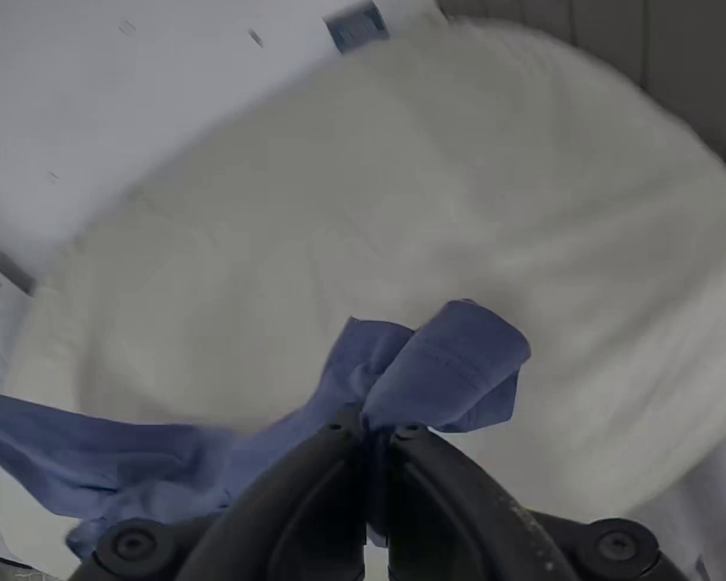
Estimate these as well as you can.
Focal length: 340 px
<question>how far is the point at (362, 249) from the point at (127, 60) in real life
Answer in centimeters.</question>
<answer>Roughly 108.1 cm in a straight line.</answer>
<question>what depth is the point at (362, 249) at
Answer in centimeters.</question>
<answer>41.1 cm or so.</answer>
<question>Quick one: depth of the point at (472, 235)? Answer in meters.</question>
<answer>Somewhere near 0.356 m.</answer>
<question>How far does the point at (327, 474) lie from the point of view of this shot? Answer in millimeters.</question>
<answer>About 73 mm.</answer>
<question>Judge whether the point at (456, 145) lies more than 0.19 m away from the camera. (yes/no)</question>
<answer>yes</answer>
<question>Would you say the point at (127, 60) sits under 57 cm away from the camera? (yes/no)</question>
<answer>no</answer>
